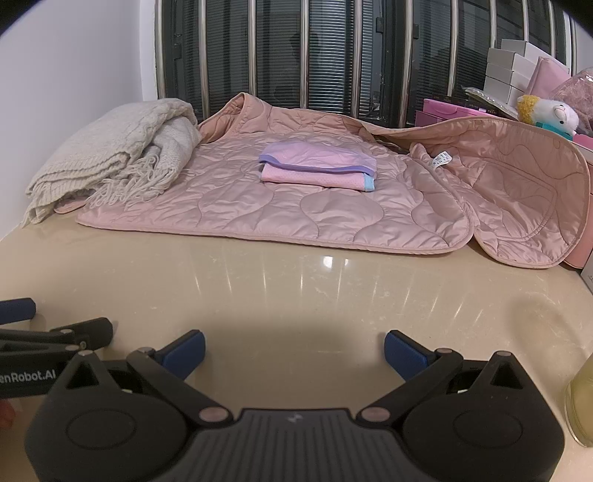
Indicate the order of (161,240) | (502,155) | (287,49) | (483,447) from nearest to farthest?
(483,447) < (161,240) < (502,155) < (287,49)

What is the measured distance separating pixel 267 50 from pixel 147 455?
0.817m

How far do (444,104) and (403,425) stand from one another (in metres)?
0.656

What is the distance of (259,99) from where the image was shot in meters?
0.604

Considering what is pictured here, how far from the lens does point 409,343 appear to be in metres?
0.109

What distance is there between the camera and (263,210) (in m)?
0.278

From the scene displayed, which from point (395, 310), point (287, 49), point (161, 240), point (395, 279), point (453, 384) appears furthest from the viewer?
point (287, 49)

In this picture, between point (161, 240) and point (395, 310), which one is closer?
point (395, 310)

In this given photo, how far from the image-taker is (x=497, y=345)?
0.148m

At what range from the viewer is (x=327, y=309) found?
182 millimetres

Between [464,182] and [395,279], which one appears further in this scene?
[464,182]

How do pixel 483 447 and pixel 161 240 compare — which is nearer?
pixel 483 447

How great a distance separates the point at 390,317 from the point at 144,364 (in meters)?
0.151

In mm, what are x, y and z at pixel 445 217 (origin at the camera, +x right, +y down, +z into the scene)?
(156, -53, 256)

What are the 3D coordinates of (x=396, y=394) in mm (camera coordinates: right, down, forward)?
(26, 32, 62)

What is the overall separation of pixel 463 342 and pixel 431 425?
13.5 cm

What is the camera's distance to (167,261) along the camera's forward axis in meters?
0.224

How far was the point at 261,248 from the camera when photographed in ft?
0.779

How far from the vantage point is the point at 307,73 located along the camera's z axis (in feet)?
1.884

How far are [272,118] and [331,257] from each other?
558 millimetres

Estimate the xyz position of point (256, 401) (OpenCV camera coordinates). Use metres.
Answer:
(-0.020, 0.069, 0.129)

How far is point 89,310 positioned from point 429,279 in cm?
27.5

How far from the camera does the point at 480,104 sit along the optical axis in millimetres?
425
